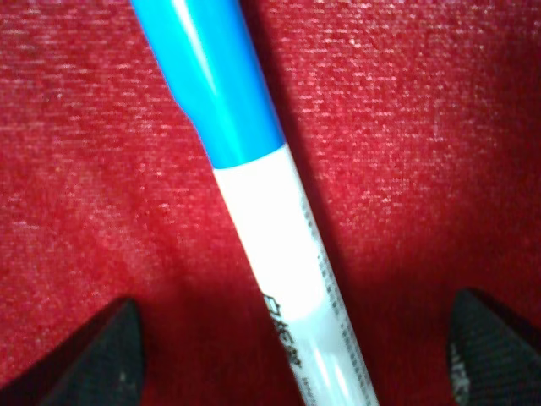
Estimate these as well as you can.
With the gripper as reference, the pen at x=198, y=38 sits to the left.
